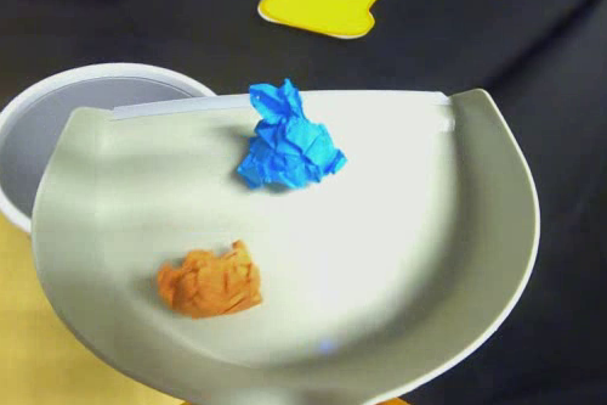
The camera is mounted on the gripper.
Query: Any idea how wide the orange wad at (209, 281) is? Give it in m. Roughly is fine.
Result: 0.05 metres.
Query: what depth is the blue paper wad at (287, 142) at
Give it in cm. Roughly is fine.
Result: 17 centimetres.
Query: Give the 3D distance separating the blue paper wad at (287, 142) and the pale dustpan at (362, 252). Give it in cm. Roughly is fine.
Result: 6 centimetres.
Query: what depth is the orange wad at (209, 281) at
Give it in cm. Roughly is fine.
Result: 16 centimetres.
